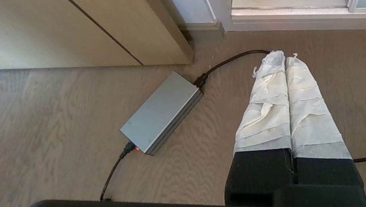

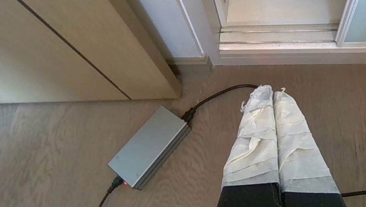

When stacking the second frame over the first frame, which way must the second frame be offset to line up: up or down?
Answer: up
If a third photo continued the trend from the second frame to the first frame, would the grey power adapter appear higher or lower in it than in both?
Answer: higher
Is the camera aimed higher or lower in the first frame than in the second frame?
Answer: lower
